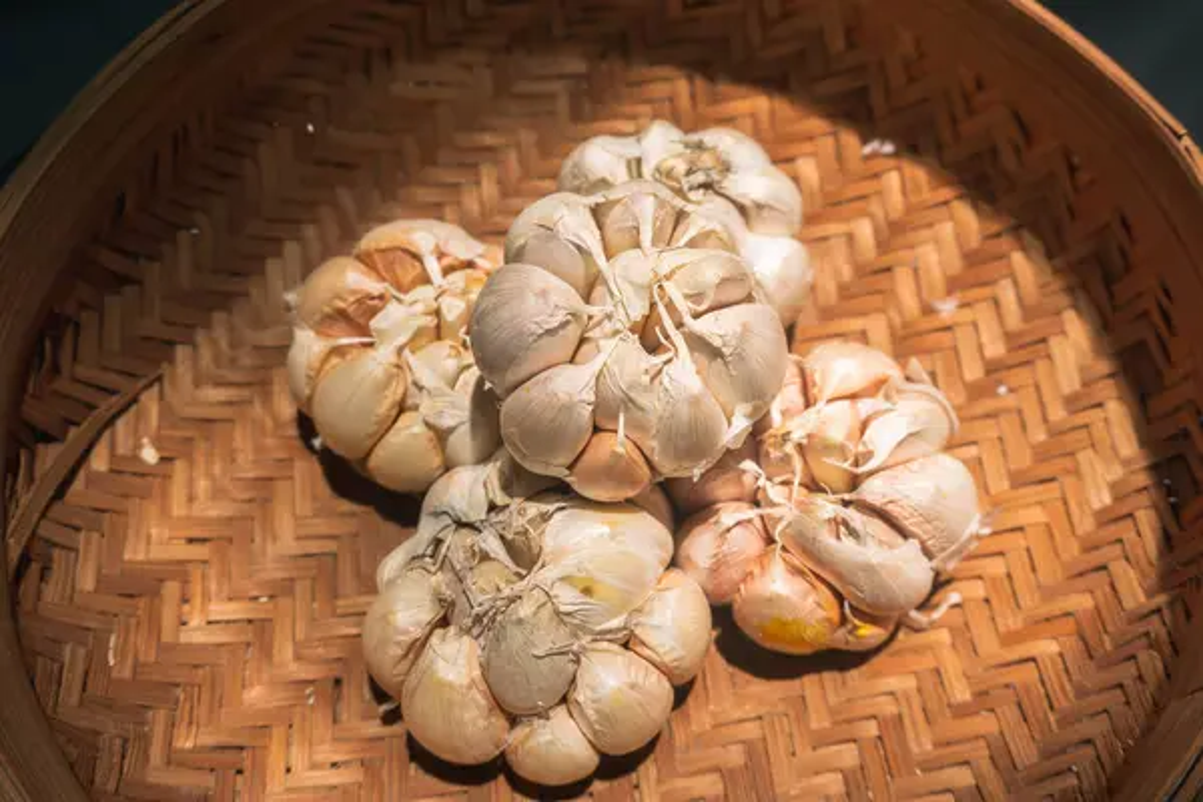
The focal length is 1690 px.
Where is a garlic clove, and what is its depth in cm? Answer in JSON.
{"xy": [857, 556], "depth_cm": 26.3}
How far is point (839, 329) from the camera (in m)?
0.307
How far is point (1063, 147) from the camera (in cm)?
29.5
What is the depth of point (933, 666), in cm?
27.8
